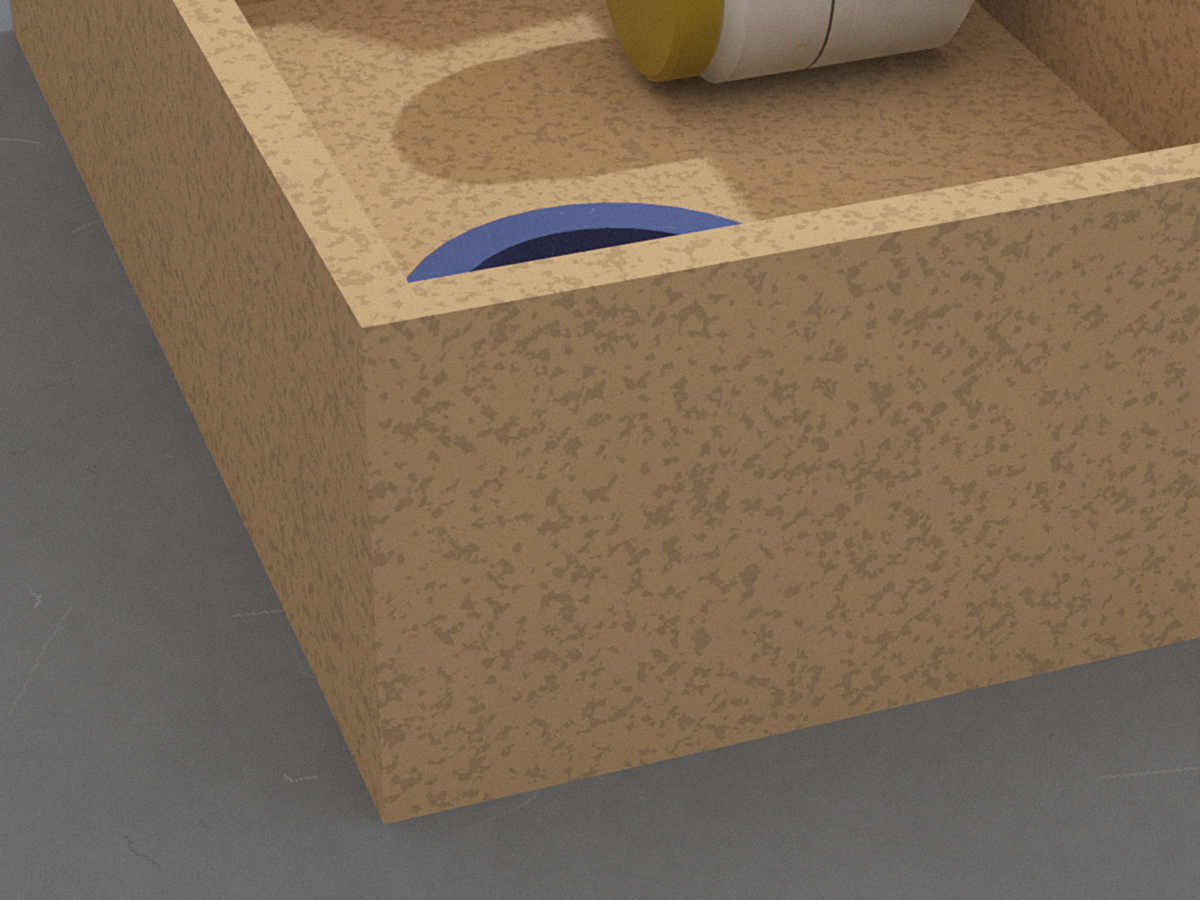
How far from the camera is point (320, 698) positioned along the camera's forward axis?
0.671m

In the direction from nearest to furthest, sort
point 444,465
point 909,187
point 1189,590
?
point 444,465 < point 1189,590 < point 909,187

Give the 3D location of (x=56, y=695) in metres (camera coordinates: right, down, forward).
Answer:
(-0.119, 0.054, 0.671)

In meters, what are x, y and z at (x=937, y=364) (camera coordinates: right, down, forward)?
(0.068, -0.017, 0.622)

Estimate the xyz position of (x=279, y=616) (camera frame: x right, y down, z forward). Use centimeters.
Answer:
(-7.3, 3.8, 69.6)

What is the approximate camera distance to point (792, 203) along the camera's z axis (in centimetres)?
85.2

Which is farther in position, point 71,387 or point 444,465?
point 71,387

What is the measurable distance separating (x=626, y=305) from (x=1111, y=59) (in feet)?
1.113

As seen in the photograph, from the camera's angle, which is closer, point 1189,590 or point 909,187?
point 1189,590

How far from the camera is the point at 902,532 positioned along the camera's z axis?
2.109ft

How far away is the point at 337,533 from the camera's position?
625mm

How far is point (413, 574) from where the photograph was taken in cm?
60.4

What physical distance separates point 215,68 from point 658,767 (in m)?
0.177

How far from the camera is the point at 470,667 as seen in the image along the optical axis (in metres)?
0.621

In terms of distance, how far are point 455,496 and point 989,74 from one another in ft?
1.225

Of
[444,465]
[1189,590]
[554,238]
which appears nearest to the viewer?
[444,465]

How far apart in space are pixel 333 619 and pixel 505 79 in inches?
12.12

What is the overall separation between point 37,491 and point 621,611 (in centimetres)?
17.9

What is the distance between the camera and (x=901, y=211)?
0.608 metres

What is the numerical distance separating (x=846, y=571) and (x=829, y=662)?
2.3 centimetres

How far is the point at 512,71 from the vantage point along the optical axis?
0.920m

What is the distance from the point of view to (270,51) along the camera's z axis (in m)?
0.930

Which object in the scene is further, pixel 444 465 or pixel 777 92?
pixel 777 92
